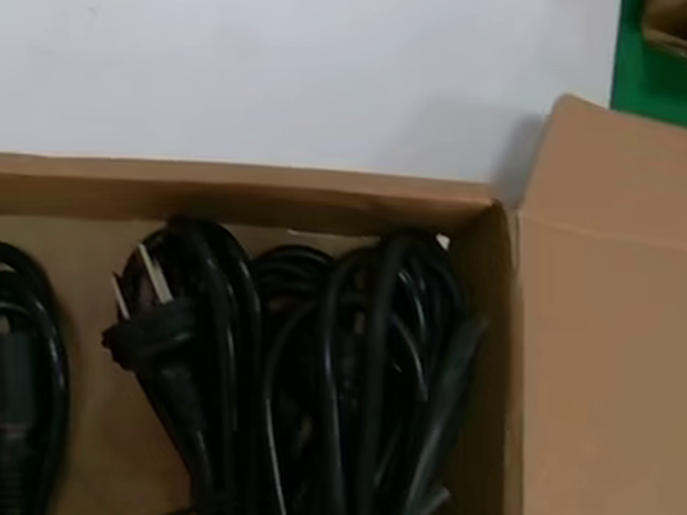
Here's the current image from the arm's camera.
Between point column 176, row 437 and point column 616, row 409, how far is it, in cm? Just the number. 15
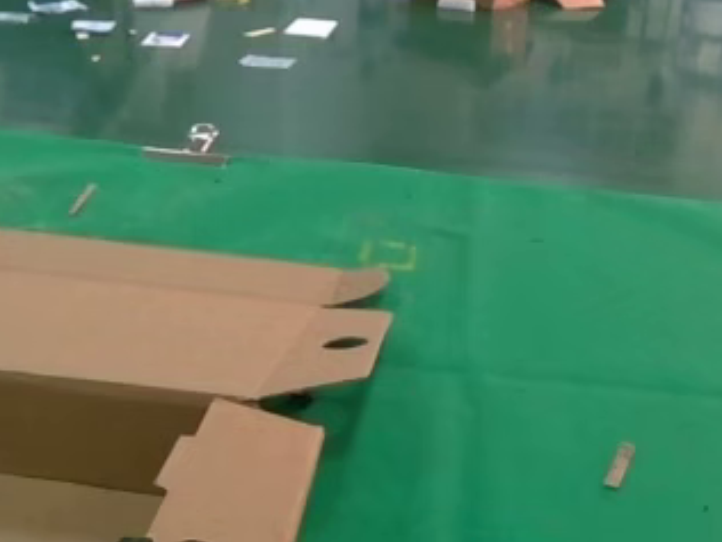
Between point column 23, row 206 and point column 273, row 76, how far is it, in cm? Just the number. 251
